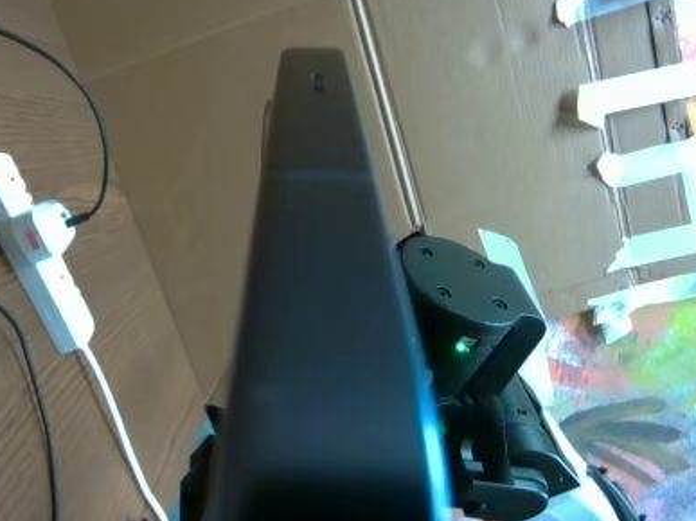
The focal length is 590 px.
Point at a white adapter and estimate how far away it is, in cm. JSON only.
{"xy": [35, 232], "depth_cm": 53.2}
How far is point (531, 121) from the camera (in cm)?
86.4
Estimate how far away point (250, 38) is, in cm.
86.6
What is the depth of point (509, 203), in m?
0.90
